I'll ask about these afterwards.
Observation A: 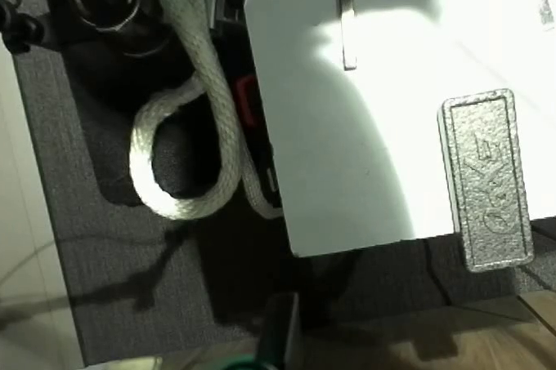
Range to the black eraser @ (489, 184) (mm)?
From the viewpoint of this photo, the black eraser @ (489, 184) is 441 millimetres away.
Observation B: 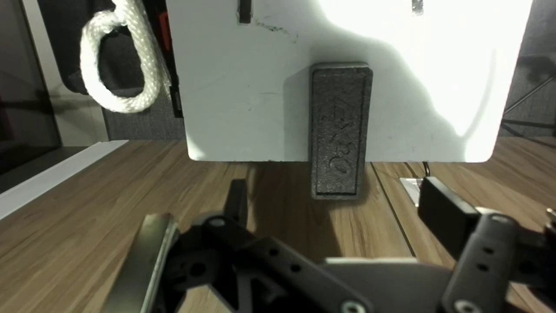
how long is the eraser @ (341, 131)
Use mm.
The estimate for the length of the eraser @ (341, 131) is 125 millimetres.
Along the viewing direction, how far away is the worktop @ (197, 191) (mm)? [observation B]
The z-distance from the camera to the worktop @ (197, 191) is 849 millimetres.
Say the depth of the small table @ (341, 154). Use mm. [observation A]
The small table @ (341, 154) has a depth from the camera of 450 millimetres.
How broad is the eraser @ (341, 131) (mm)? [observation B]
The eraser @ (341, 131) has a width of 50 millimetres.
